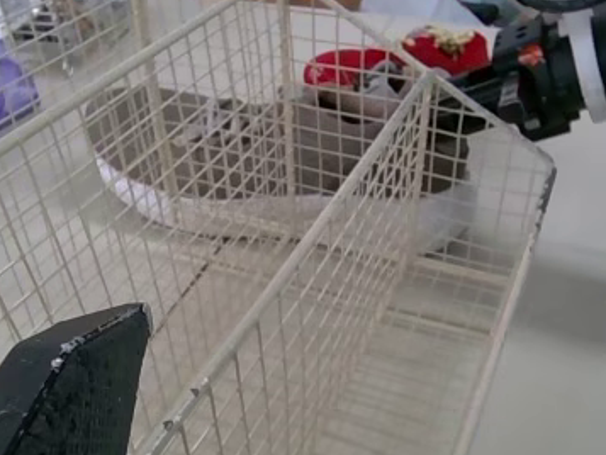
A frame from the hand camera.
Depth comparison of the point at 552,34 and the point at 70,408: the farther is the point at 552,34.
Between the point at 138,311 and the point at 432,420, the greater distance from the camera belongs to the point at 432,420.
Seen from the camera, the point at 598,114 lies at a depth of 13.2 in.
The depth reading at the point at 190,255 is 16.6 in.
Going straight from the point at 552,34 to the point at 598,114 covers 1.8 in.
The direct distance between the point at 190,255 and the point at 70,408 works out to 13.9 in.
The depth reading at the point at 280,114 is 15.0 in.
